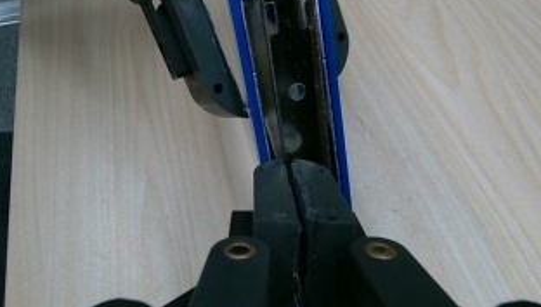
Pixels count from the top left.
(1) please estimate depth for point (143, 241)
Solution: Approximately 167 mm
(2) Can you estimate how far point (143, 241) is from point (472, 287)?
Solution: Approximately 144 mm
(3) Estimate the camera's range to point (259, 259).
Solution: Approximately 67 mm
(4) Which is at less depth: point (155, 125) or point (174, 288)?
Solution: Point (174, 288)
